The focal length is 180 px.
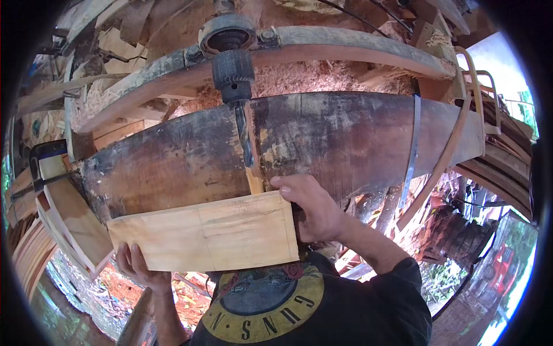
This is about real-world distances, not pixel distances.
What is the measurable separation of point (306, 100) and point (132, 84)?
351 mm

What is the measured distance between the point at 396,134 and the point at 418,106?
0.427 feet

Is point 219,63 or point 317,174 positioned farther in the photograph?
point 317,174

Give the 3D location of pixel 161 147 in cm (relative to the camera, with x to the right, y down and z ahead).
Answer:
(-21.1, -6.7, 28.3)

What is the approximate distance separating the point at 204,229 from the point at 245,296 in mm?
128

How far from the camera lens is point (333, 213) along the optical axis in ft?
0.930

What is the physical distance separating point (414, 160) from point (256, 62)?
0.439 metres

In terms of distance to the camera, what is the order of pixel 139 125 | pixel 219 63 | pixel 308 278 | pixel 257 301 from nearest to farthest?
pixel 219 63, pixel 257 301, pixel 308 278, pixel 139 125

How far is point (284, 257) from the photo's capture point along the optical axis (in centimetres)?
26.4

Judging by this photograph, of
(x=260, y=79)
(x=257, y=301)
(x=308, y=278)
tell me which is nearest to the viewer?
(x=257, y=301)

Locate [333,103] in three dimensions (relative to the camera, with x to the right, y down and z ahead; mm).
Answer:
(115, -150, 300)

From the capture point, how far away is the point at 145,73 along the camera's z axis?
0.754 feet

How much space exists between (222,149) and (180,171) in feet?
0.296

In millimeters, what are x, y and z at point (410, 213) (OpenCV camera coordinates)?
(392, 89, 387)

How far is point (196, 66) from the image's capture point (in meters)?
0.258

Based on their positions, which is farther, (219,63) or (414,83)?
(414,83)

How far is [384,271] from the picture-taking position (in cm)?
29.9

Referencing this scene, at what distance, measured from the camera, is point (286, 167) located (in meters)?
0.321

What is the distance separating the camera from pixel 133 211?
30.4 cm

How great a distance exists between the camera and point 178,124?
27.8 centimetres

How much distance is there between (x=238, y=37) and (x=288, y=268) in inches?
15.96

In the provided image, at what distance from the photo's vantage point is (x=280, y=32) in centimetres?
24.0
